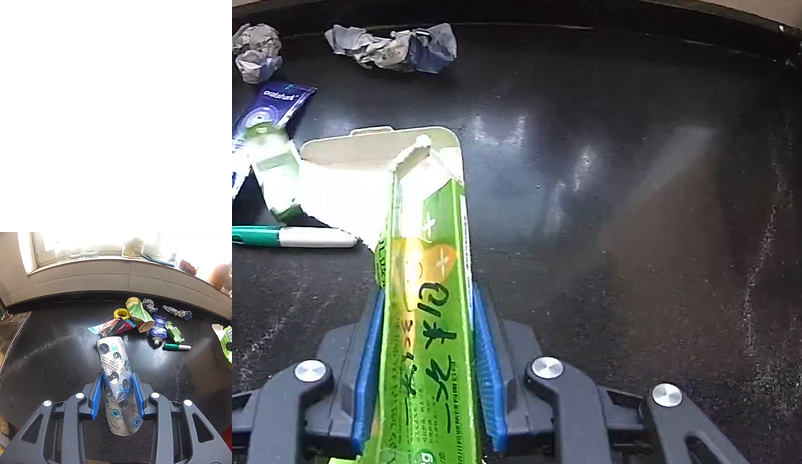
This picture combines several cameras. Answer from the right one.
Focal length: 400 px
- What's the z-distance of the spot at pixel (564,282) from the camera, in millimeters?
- The photo places the spot at pixel (564,282) at a depth of 249 millimeters.
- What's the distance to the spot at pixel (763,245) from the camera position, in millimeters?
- The depth at the spot at pixel (763,245) is 275 millimeters.
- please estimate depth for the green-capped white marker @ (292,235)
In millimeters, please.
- The depth at the green-capped white marker @ (292,235) is 225 millimeters.
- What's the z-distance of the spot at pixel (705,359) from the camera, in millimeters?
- Seen from the camera, the spot at pixel (705,359) lies at a depth of 240 millimeters.
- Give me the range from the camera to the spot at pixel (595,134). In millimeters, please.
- The z-distance from the camera to the spot at pixel (595,134) is 291 millimeters.
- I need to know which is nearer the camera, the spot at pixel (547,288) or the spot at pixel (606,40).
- Of the spot at pixel (547,288) and the spot at pixel (606,40), the lower depth value goes to the spot at pixel (547,288).
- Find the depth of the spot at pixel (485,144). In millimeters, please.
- The estimated depth of the spot at pixel (485,144) from the camera is 278 millimeters.
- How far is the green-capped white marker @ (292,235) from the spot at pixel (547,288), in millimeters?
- distance from the green-capped white marker @ (292,235) to the spot at pixel (547,288) is roughly 167 millimeters
